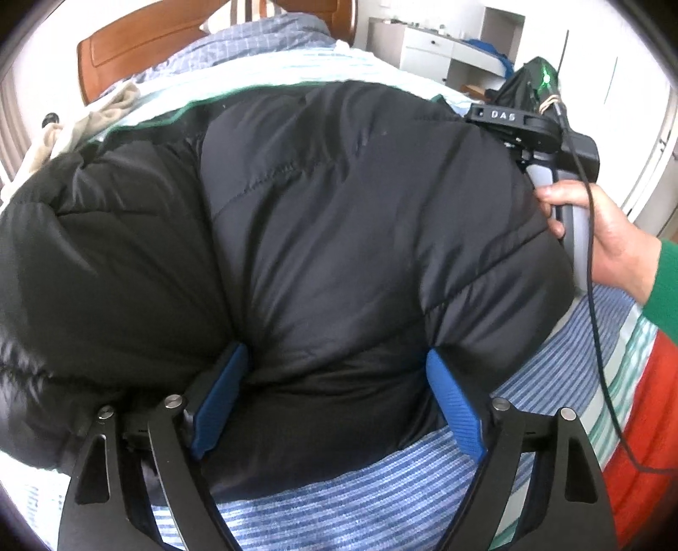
**Question:** Give me the depth of point [300, 189]. Answer in a sentence.
**Answer:** Point [300, 189] sits about 4.3 inches away.

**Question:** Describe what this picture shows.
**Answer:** A gripper's jaws are at a dark quilted garment over a striped bed, while a person's hand on the right holds another gripper device, with a wooden headboard and white furniture behind.

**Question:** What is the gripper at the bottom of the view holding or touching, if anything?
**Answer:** Its blue-padded fingers are pressing into the black puffy fabric.

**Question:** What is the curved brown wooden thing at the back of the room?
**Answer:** The headboard of a bed

**Question:** Who's closer to the camera, point [470, 435] or point [247, 169]? Answer in a sentence.
**Answer:** That's point [470, 435].

**Question:** What's the spatial distance between the large black puffer jacket located at [322, 221] and point [179, 97]? Answer in a sentence.
**Answer:** My estimate is 27.3 inches.

**Question:** Please identify which of the large black puffer jacket located at [322, 221] and point [427, 94] is nearest the camera. Tell me briefly.
**Answer:** The large black puffer jacket located at [322, 221], I think.

